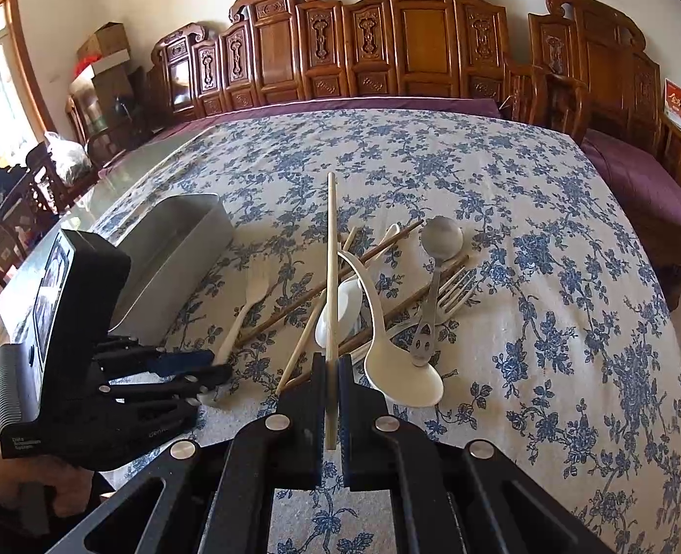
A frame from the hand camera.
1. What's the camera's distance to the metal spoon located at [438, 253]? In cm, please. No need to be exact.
28 centimetres.
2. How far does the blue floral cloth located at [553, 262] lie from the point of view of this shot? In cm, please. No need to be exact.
26 centimetres.
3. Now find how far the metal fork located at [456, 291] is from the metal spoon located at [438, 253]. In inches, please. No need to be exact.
2 inches.
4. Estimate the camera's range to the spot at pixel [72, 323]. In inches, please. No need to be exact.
3 inches.
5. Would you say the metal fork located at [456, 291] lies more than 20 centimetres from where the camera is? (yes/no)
Yes.
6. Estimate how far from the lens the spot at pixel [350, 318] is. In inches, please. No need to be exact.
9 inches.
